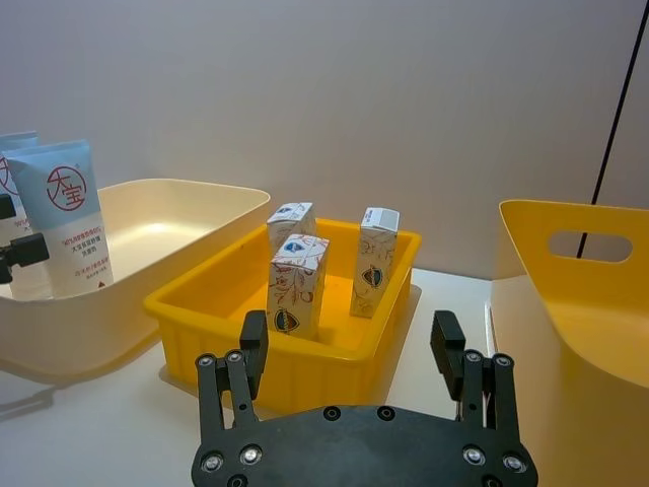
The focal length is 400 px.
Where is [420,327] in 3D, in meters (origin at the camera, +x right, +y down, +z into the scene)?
(0.095, 0.084, 0.403)

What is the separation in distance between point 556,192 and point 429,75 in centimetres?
19.3

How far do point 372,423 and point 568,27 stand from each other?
1.442ft

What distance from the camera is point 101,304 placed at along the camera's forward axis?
0.306m

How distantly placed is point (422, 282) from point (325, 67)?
0.289 metres

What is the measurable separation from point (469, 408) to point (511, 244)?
0.207 meters

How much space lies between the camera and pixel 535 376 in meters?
0.230

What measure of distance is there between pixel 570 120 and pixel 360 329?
0.308 meters

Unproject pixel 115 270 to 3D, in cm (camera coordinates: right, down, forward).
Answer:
(-26.9, 3.4, 50.5)

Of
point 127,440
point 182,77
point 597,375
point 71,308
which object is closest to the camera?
point 597,375

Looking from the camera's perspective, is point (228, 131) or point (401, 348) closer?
point (401, 348)

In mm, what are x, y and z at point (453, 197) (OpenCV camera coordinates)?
(155, -56, 483)

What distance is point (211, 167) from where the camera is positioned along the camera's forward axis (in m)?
0.596

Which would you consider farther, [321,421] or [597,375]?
[597,375]

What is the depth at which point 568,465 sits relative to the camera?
0.197 meters

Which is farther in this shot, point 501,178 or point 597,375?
point 501,178

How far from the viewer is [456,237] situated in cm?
50.0

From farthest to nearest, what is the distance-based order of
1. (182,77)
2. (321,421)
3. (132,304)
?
1. (182,77)
2. (132,304)
3. (321,421)

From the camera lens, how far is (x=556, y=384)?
0.197m

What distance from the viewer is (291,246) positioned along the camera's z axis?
1.041 feet

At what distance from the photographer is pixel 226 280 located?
39.2 centimetres

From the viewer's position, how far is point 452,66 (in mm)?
434

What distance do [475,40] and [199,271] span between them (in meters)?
0.367
